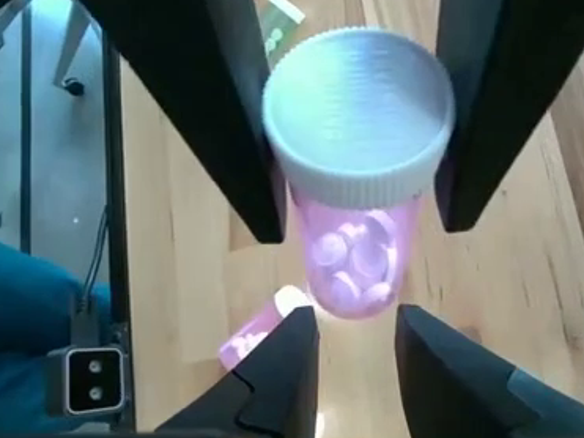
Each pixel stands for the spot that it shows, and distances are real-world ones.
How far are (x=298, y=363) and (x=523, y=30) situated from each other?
0.053 metres

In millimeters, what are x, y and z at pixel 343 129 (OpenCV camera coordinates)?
(7, -12, 67)

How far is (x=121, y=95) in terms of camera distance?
447 mm

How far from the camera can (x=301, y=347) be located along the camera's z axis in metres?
0.082

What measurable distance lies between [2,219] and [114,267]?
1.877m

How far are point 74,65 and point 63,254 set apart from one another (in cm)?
71.0

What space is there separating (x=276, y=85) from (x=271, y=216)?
21 millimetres

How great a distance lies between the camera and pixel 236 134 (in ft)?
0.226

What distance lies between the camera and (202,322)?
0.353 meters

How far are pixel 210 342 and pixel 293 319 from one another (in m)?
0.264

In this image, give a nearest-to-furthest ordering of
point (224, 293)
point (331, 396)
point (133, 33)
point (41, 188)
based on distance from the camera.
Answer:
point (133, 33), point (331, 396), point (224, 293), point (41, 188)

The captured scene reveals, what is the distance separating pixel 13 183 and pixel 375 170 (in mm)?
2246

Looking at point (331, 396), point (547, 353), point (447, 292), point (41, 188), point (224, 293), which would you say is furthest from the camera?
point (41, 188)

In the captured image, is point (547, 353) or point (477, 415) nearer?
point (477, 415)

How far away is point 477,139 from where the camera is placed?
68mm

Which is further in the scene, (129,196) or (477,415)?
(129,196)

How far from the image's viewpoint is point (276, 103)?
7.1cm

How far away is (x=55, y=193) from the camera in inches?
73.77

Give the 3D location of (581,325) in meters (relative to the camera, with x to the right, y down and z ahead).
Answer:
(0.136, 0.050, 0.230)

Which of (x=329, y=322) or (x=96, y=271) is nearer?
(x=329, y=322)

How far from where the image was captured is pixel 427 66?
7.1 centimetres

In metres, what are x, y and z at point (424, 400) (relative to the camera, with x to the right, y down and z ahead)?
(0.022, 0.031, 0.084)

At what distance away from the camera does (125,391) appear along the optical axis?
370 millimetres
